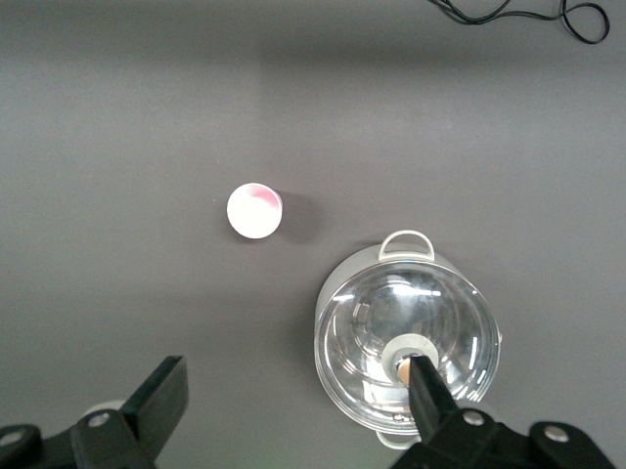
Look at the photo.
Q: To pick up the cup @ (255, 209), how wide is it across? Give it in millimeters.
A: Approximately 78 millimeters.
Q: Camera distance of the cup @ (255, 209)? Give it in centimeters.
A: Roughly 54.5 centimeters from the viewpoint.
